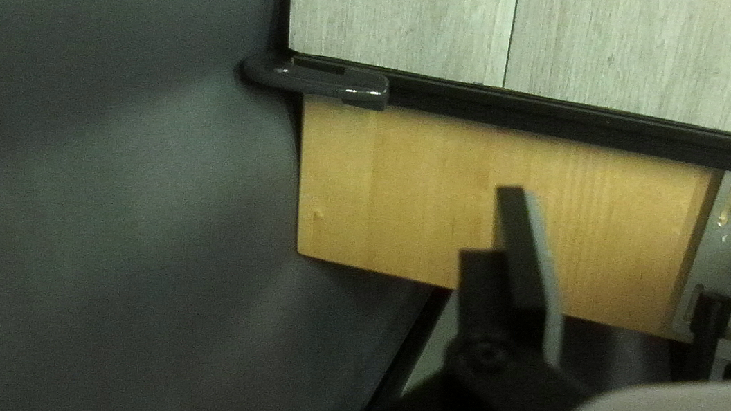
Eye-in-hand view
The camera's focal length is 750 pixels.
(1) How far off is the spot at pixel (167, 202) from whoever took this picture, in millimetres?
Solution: Maybe 460 mm.
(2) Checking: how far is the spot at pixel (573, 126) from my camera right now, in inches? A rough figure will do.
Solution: Close to 19 in.
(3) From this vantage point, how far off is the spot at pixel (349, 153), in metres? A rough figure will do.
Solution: I'd say 0.56 m.
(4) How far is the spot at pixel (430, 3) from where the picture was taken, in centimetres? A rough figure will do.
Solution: Around 50 cm.
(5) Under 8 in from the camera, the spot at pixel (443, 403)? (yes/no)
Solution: yes
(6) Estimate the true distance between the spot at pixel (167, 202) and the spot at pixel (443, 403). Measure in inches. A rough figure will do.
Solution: About 15 in.
